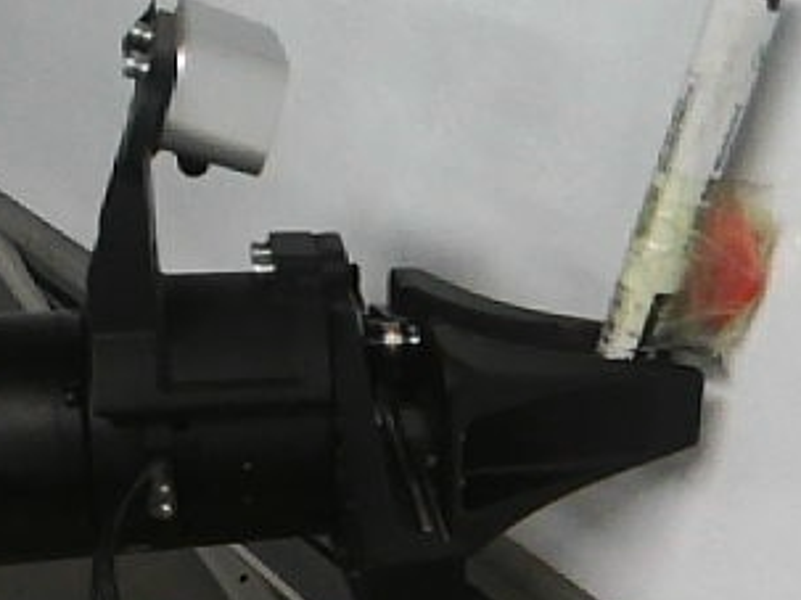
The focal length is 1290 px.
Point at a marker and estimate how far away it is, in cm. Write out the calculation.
Location: (723, 70)
Edges: (664, 144), (725, 163)
Apparent size = sqrt((725 - 664)**2 + (163 - 144)**2) = 64 px
Actual size ~ 1.5 cm
Distance = focal length * actual size / apparent size = 1290 * 1.5 / 64 = 30.2 cm
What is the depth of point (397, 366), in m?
0.288
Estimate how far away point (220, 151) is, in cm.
27.3
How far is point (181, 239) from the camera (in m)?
0.521
